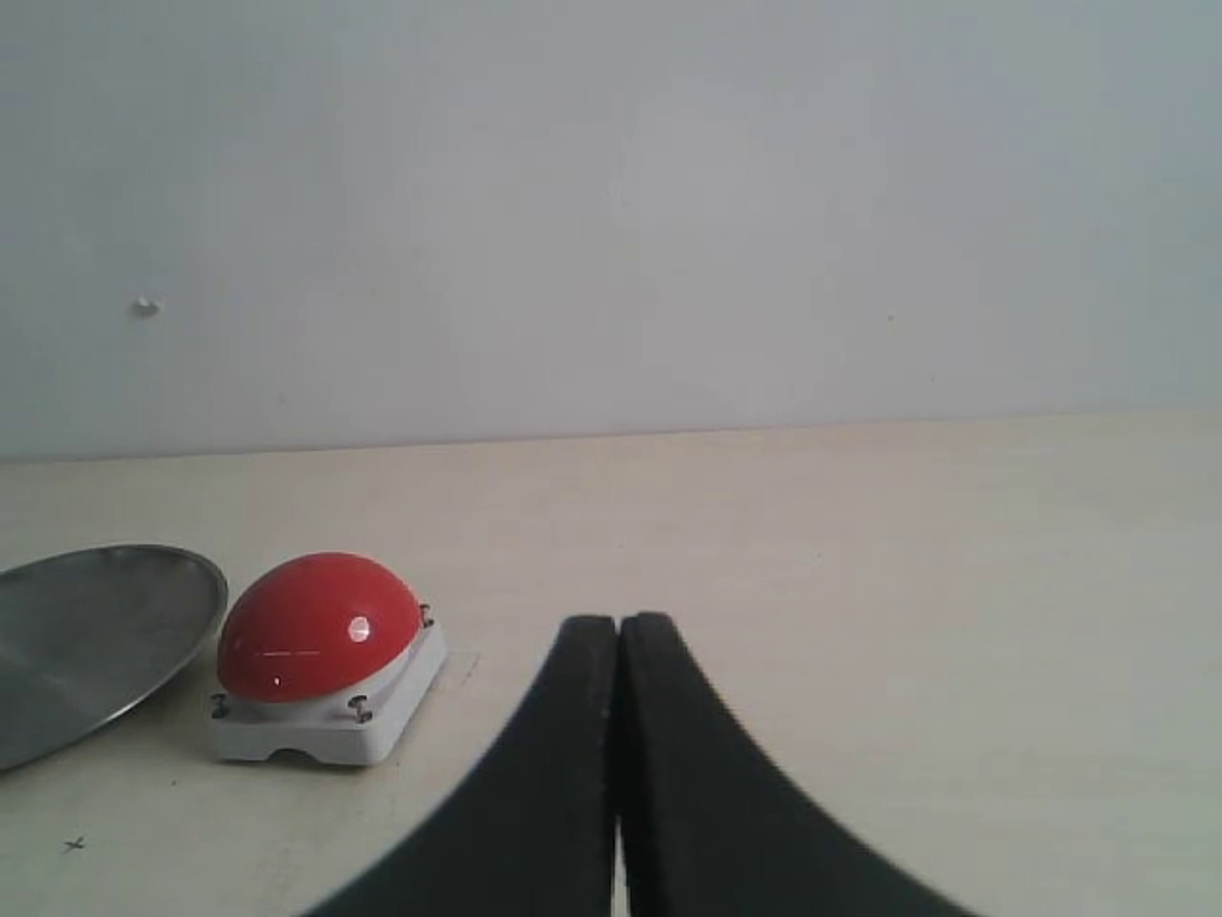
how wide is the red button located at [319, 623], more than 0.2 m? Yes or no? no
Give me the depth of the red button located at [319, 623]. 413 mm
